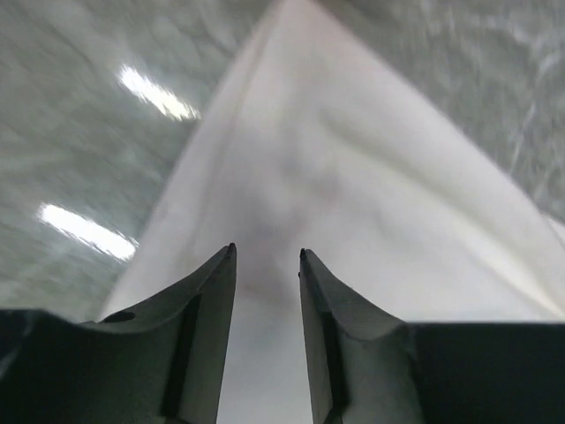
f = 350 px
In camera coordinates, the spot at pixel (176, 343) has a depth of 7.0 cm.
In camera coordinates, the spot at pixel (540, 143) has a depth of 23.7 cm.
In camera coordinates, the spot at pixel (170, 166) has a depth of 17.8 cm.
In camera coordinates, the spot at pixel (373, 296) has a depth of 22.5 cm.
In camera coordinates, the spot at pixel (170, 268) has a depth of 18.8 cm.
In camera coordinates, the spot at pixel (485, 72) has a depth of 21.5 cm.
